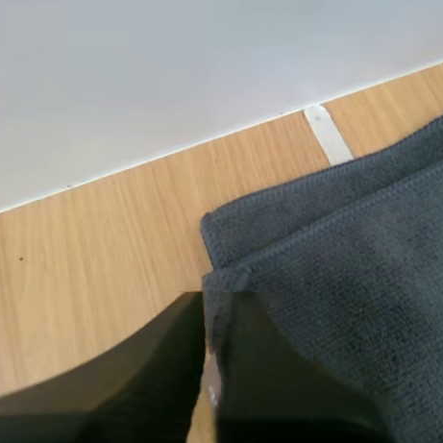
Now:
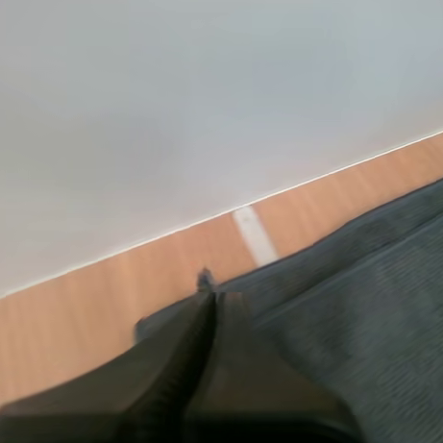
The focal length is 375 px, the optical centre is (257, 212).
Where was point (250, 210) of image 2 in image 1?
[323, 109]
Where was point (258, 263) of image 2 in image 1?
[332, 162]
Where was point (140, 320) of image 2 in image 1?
[206, 214]
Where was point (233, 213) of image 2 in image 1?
[304, 112]
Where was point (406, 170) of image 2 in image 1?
out of view
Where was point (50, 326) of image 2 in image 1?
[117, 217]
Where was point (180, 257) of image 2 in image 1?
[247, 154]
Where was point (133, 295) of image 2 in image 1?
[199, 190]
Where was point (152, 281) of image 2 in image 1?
[218, 177]
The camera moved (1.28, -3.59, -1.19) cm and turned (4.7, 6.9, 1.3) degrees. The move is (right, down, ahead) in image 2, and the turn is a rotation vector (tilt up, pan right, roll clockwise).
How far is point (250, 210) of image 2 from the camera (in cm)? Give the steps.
In image 1: (323, 109)
Lens distortion: small
Corrected for the turn = (323, 109) rotated by (-4.7, -6.9, -1.3) degrees = (274, 142)
Disparity in y = 142 - 210 = -68 px
Pixels from centre = 142 - 212 = -70 px
Depth = (focal length * move down - pixels from centre * move ahead) / disparity = (375 * (-3.59) - (-70) * (-1.19)) / (-68) = (-1346.25 - 83.3) / (-68) = -1429.55 / (-68) = 21.0 cm
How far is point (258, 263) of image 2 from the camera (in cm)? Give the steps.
In image 1: (332, 162)
Lens distortion: small
Corrected for the turn = (332, 162) rotated by (-4.7, -6.9, -1.3) degrees = (285, 192)
Disparity in y = 192 - 263 = -71 px
Pixels from centre = 192 - 212 = -20 px
Depth = (focal length * move down - pixels from centre * move ahead) / disparity = (375 * (-3.59) - (-20) * (-1.19)) / (-71) = (-1346.25 - 23.8) / (-71) = -1370.05 / (-71) = 19.3 cm
